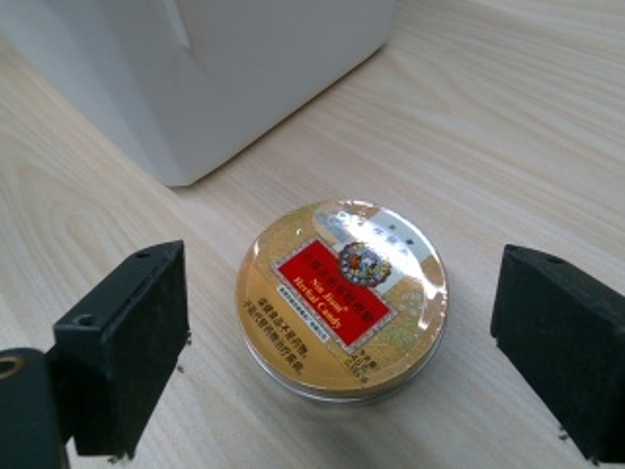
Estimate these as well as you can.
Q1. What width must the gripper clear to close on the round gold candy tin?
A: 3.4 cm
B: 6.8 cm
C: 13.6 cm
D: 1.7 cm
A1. B: 6.8 cm

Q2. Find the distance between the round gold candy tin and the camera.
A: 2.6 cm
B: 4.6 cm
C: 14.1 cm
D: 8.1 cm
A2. C: 14.1 cm

